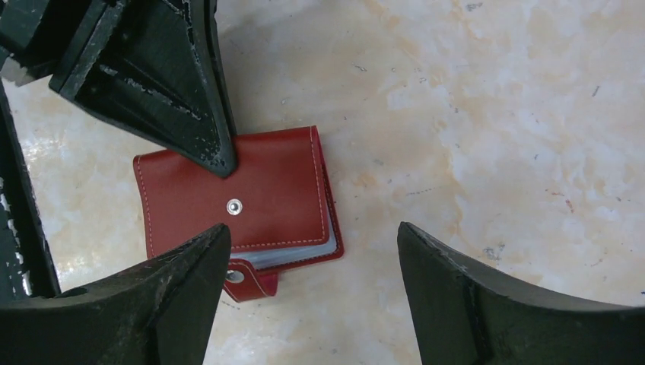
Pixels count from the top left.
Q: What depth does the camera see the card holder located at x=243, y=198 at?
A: 18.2 centimetres, roughly.
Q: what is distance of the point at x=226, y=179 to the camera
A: 18.2 centimetres, roughly.
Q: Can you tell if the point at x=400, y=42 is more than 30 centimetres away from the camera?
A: Nope.
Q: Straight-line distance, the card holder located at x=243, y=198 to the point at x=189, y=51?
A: About 7.8 centimetres, straight-line.
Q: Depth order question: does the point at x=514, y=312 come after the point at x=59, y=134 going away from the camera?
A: Nope.
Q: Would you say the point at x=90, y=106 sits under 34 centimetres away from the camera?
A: Yep.
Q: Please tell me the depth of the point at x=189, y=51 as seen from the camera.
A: The camera is 14.0 centimetres from the point at x=189, y=51.
